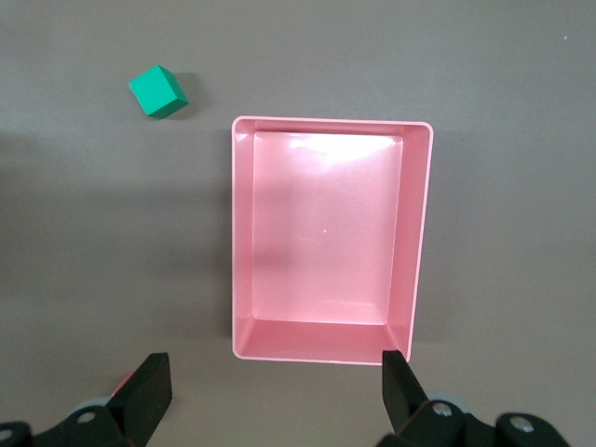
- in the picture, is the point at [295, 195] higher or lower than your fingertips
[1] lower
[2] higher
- [2]
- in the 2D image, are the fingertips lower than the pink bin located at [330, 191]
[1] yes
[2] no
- [1]
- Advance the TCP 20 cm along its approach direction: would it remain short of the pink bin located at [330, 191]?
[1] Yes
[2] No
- [1]
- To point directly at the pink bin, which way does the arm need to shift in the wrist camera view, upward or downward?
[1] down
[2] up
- [2]
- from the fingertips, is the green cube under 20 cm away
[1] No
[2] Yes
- [1]
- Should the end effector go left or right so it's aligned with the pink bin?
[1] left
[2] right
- [2]
